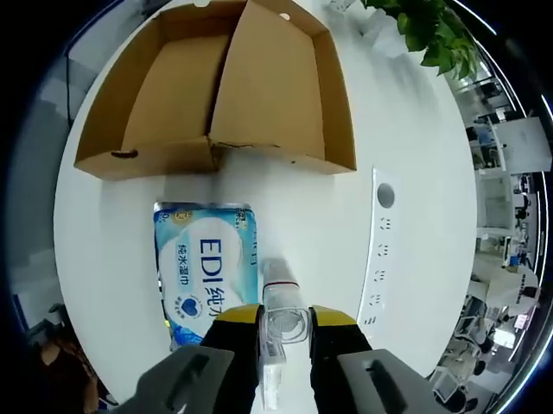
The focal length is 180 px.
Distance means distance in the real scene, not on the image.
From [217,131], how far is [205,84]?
155mm

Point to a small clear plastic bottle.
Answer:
(280,315)

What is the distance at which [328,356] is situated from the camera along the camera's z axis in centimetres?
5.9

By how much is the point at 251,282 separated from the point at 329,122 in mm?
218

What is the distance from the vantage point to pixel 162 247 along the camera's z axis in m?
0.122

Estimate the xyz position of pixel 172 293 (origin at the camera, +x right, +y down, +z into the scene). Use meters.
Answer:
(-0.093, 0.059, 0.120)

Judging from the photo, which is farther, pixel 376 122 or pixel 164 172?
pixel 376 122

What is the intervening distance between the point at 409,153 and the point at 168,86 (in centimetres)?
43.2

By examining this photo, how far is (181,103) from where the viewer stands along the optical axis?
17.4cm

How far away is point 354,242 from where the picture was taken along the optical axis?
0.800 feet

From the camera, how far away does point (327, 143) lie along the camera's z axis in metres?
0.221

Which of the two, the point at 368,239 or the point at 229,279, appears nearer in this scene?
the point at 229,279

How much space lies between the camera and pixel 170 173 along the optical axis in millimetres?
176

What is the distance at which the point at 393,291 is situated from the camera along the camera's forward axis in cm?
27.2

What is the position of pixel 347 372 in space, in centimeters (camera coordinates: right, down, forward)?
(2.2, 5.3, 4.5)

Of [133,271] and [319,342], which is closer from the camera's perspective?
[319,342]

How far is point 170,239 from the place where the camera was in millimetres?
126

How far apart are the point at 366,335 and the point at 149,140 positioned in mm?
455
